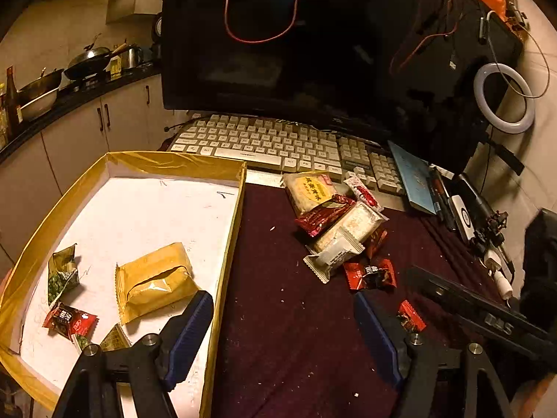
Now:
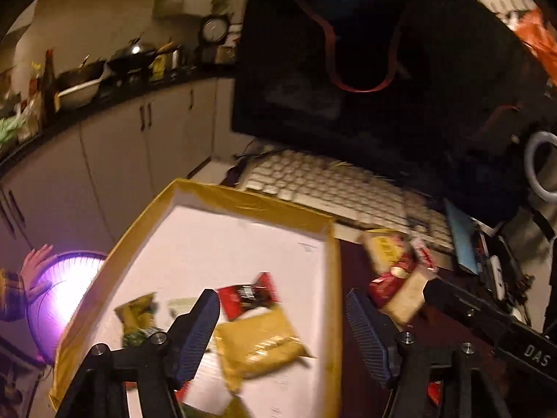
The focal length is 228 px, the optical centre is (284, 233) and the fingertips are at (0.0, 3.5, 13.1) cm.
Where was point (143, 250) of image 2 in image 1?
[76, 218]
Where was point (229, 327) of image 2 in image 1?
[130, 265]
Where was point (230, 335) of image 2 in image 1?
[129, 271]
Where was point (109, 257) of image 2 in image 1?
[43, 222]
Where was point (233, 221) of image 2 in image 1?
[157, 182]
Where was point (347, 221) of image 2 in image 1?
[269, 167]
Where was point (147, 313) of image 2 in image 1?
[70, 262]
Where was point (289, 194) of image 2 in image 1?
[210, 150]
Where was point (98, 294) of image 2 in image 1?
[34, 256]
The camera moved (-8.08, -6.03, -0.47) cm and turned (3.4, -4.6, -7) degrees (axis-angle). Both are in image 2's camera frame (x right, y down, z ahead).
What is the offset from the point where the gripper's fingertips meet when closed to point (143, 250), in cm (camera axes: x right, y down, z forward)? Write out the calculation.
Same point in image 1: (76, 218)
Lens distortion: too large to triangulate
Depth ≈ 23.4 cm
Right of the camera ≈ -16.8 cm
Down from the camera ≈ 2.0 cm
Offset = (right, down, depth) - fingertips = (-16.8, 2.0, 23.4) - (0.0, 3.5, 13.1) = (-16.8, -1.5, 10.3) cm
Would the fingertips close on that exact spot? no
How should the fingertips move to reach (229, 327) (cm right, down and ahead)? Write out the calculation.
Same point in image 1: (130, 265)
Lens distortion: too large to triangulate
Depth ≈ 18.6 cm
Right of the camera ≈ -4.8 cm
Down from the camera ≈ 8.3 cm
Offset = (right, down, depth) - fingertips = (-4.8, 8.3, 18.6) - (0.0, 3.5, 13.1) = (-4.8, 4.8, 5.5) cm
Would the fingertips close on that exact spot? no
